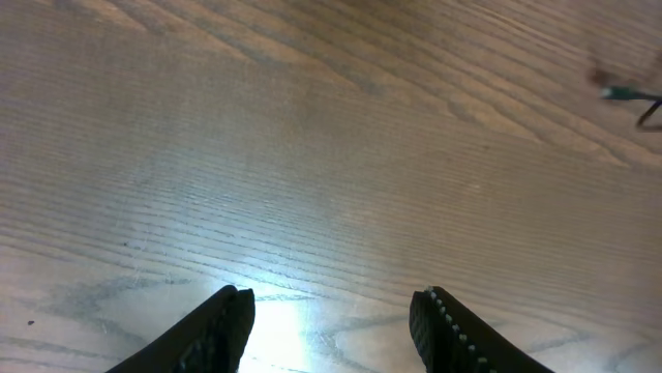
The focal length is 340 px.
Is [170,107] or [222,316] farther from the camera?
[170,107]

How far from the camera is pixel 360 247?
0.296 metres

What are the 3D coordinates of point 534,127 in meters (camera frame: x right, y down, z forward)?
(0.184, -0.054, 0.305)

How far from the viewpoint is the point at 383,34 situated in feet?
0.877

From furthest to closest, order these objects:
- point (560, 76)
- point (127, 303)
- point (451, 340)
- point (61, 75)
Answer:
point (560, 76), point (127, 303), point (61, 75), point (451, 340)

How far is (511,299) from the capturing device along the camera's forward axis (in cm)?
33.5

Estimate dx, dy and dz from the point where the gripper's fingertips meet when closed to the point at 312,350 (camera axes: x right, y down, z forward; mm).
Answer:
(-18, 116, 211)

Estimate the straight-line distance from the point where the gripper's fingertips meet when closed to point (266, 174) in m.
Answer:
0.189

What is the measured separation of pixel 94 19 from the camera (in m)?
0.231

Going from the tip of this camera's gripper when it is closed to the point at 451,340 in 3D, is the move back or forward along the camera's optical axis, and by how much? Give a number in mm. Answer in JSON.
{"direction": "back", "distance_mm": 20}

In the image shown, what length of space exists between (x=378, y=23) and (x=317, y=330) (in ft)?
0.873

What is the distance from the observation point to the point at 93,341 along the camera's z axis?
0.887 feet

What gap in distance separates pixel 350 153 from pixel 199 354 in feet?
0.734

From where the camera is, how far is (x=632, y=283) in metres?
0.358

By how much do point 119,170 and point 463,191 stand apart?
0.934 feet

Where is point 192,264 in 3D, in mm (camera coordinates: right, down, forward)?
(-115, 64, 274)

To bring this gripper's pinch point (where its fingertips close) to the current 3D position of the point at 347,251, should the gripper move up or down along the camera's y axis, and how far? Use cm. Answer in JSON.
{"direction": "down", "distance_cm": 2.3}

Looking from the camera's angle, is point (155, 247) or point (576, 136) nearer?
point (155, 247)

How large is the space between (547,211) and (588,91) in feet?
0.384

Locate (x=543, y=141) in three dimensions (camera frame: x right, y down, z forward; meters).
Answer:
(0.195, -0.042, 0.309)

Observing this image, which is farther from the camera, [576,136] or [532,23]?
[576,136]

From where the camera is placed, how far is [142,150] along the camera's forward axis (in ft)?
0.826

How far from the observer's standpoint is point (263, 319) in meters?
0.293

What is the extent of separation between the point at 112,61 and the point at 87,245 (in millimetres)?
139

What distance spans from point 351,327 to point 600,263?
0.882 ft

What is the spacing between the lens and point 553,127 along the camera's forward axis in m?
0.309

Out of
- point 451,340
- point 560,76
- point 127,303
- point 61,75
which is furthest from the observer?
point 560,76
